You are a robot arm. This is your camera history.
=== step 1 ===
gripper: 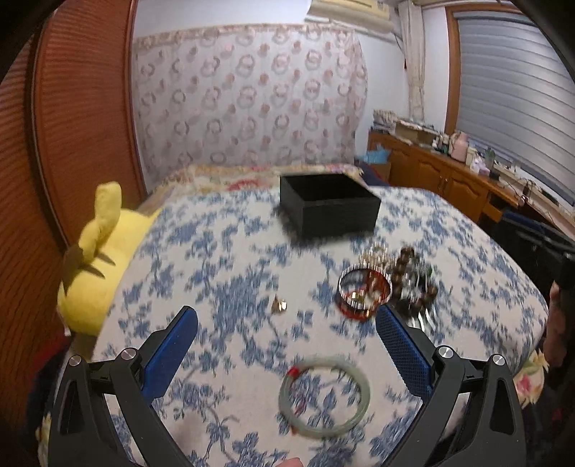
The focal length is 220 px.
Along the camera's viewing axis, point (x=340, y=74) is 167cm out.
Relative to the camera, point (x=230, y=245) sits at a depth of 30cm.
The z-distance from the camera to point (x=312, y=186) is 40cm.
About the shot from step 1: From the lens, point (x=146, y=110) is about 150cm away.
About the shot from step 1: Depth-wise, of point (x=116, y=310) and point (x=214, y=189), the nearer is point (x=116, y=310).
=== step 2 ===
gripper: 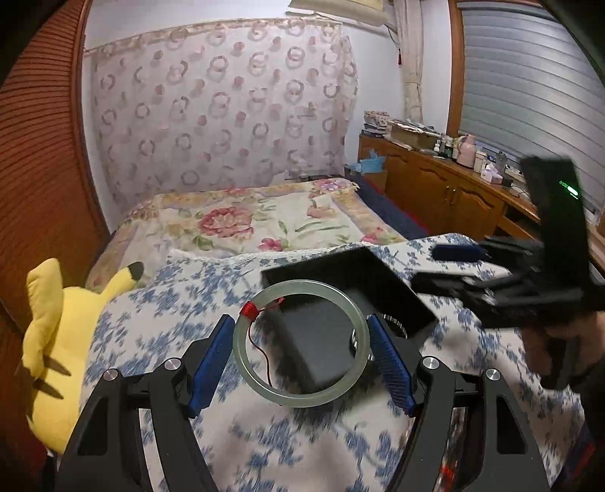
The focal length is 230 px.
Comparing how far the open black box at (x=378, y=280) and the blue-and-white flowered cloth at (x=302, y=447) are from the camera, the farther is the open black box.
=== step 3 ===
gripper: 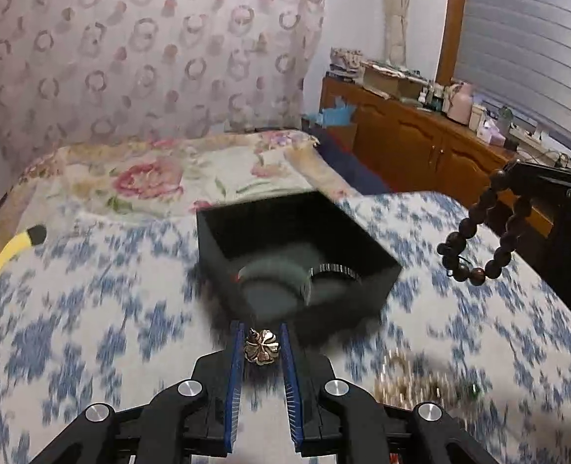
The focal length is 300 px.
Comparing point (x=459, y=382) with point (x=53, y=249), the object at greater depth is point (x=53, y=249).
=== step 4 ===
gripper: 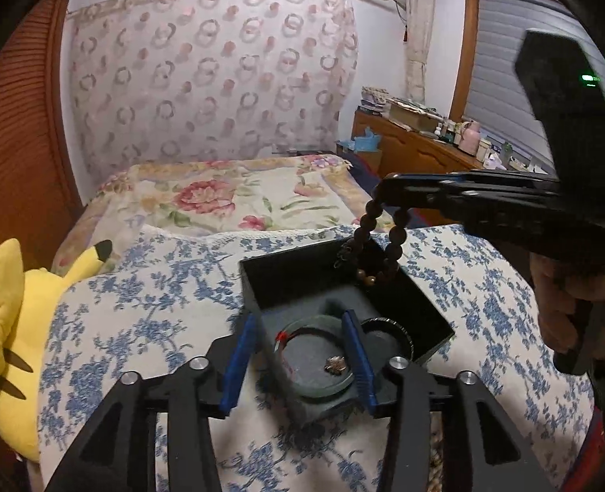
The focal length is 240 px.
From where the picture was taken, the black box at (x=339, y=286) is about 25cm away.
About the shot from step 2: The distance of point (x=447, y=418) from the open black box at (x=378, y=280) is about 22cm.
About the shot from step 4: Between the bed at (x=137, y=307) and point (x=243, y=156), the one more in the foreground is the bed at (x=137, y=307).
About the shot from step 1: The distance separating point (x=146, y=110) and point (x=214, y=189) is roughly 138cm.
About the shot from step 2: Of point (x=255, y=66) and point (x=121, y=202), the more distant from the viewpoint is point (x=121, y=202).
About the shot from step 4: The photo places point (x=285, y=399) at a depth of 14cm.
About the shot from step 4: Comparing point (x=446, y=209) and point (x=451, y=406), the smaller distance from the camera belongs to point (x=451, y=406).
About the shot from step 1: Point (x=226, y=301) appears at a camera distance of 22cm.
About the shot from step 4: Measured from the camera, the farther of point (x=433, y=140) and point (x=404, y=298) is point (x=433, y=140).
